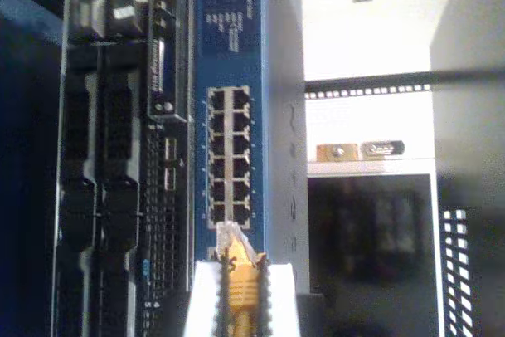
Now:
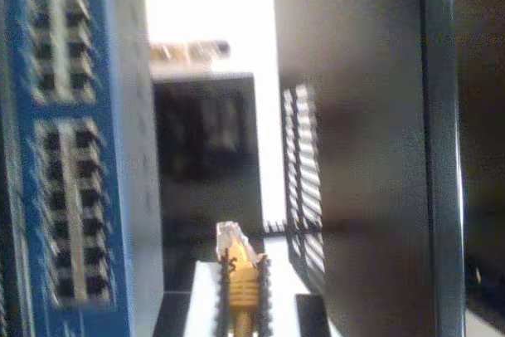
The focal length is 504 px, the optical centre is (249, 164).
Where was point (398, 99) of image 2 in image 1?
out of view
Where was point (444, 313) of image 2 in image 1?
out of view
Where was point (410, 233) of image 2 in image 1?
out of view
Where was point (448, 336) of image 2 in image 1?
out of view
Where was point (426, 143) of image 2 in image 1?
out of view
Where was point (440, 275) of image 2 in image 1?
out of view
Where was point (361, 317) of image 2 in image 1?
out of view
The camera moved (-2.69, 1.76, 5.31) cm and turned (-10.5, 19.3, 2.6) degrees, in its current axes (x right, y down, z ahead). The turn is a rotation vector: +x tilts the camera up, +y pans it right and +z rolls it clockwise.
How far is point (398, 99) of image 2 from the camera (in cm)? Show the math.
Same point in image 1: out of view, so can't triangulate
Depth ≈ 27.8 cm
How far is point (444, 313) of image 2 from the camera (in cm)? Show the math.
Same point in image 1: out of view, so can't triangulate
Depth ≈ 25.3 cm
